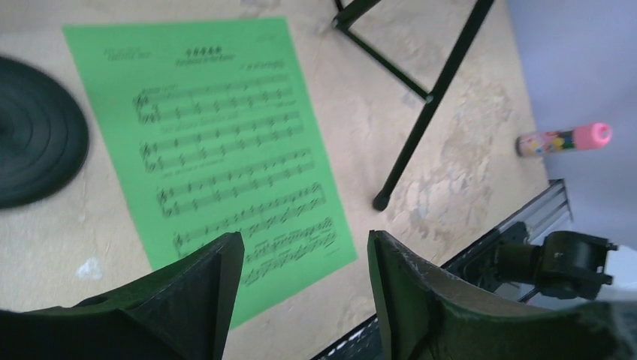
1. If a gradient fades the image to black at its bottom edge, which of the tripod leg at <390, 185> or the green page at <195, 85> would be dimmed more?
The tripod leg
2. Which side edge of the image, left or right, would the green page at <195, 85> reach if pushed sideways along the longest route out?
Right
3. Which side edge of the image is the green page at <195, 85> not nearer to than the tripod leg at <390, 185>, right or left?
Right
